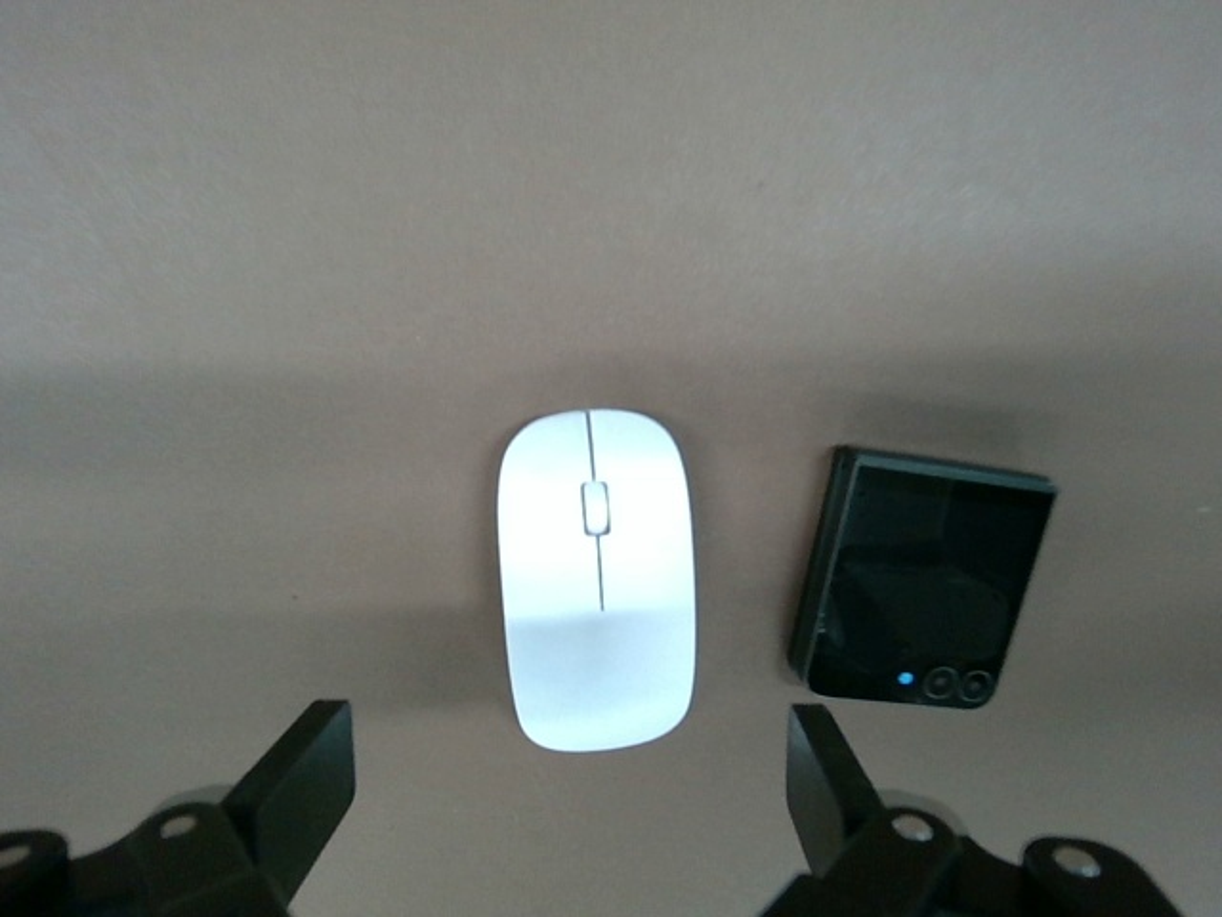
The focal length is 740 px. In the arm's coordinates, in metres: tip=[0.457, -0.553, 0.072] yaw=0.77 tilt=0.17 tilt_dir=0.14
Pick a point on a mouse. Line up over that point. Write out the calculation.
Mouse: at (596, 583)
Going straight down, the gripper lands at: (557, 652)
Offset right in the picture ≈ 0.012 m
Offset up in the picture ≈ 0.020 m
Picture right, in the arm's axes = (cos(yaw), sin(yaw)) = (cos(0.77), sin(0.77)) = (0.718, 0.696)
Picture up, in the arm's axes = (-sin(yaw), cos(yaw)) = (-0.696, 0.718)
Move = offset right × picture right + offset up × picture up = 0.012 × (0.718, 0.696) + 0.020 × (-0.696, 0.718) = (-0.005, 0.023) m
New position = tip + move = (0.457, -0.553) + (-0.005, 0.023) = (0.452, -0.530) m
Distance to move = √((-0.005)² + 0.023²) = 0.024 m
Already lined up (within 0.02 m)? 0.024 ≥ 0.02, so no
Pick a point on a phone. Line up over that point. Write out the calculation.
Phone: at (927, 579)
Going straight down, the gripper lands at: (557, 652)
Offset right in the picture ≈ 0.118 m
Offset up in the picture ≈ 0.011 m
Picture right, in the arm's axes = (cos(yaw), sin(yaw)) = (cos(0.77), sin(0.77)) = (0.718, 0.696)
Picture up, in the arm's axes = (-sin(yaw), cos(yaw)) = (-0.696, 0.718)
Move = offset right × picture right + offset up × picture up = 0.118 × (0.718, 0.696) + 0.011 × (-0.696, 0.718) = (0.077, 0.090) m
New position = tip + move = (0.457, -0.553) + (0.077, 0.090) = (0.534, -0.463) m
Distance to move = √(0.077² + 0.090²) = 0.118 m
Already lined up (within 0.02 m)? 0.118 ≥ 0.02, so no
